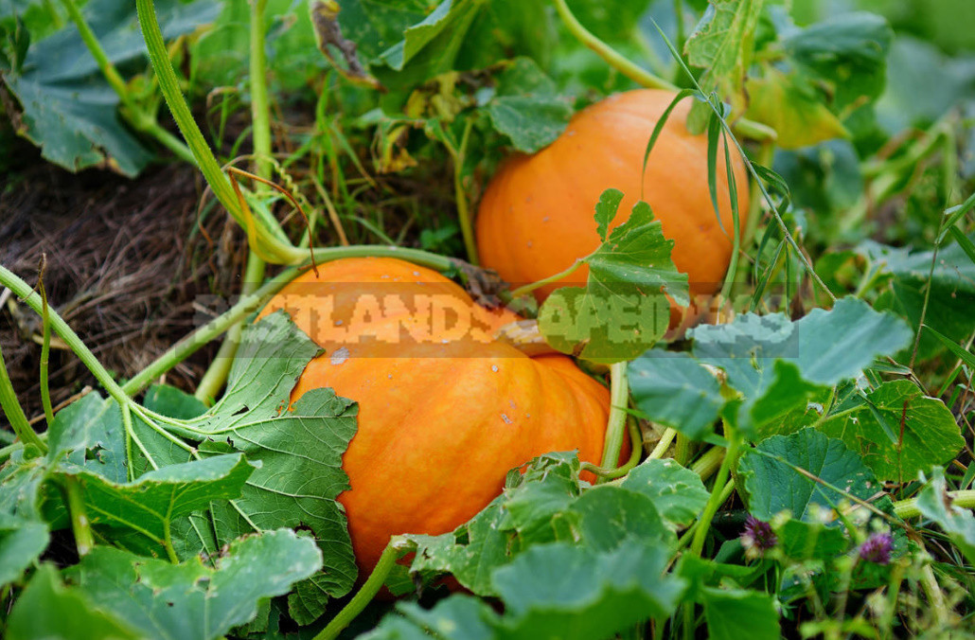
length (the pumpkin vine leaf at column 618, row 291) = 134 mm
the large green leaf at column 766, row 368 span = 181 mm
